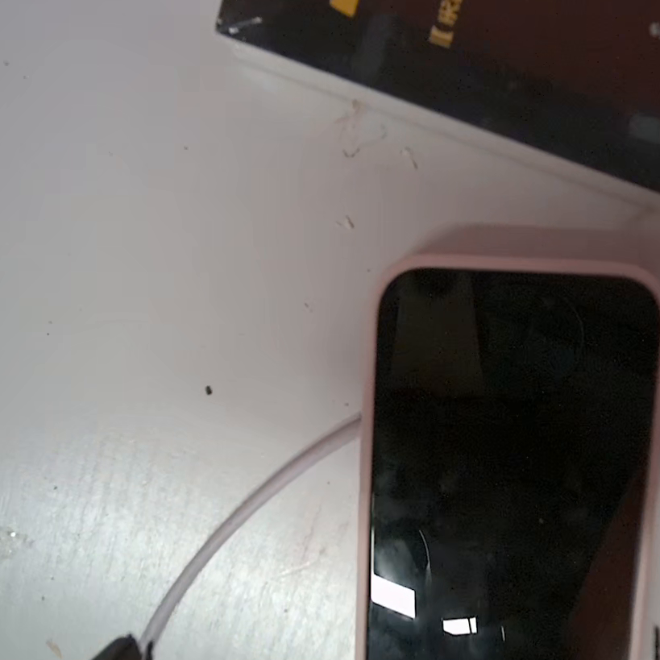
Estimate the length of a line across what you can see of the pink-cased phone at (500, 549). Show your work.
Real size ≈ 7.0 cm
Edge pixels: (367, 541), (640, 559)
Size in the image = sqrt((640 - 367)^2 + (559 - 541)^2) = 274 px
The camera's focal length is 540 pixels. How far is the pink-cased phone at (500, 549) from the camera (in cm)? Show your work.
Distance from the camera = focal length * real size / size in the image = 540 * 7.0 / 274 = 13.8 cm
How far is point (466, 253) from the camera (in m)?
0.15
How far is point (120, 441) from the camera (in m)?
0.16
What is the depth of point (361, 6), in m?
0.13
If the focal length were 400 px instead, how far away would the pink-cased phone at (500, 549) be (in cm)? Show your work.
Distance from the camera = focal length * real size / size in the image = 400 * 7.0 / 274 = 10.2 cm
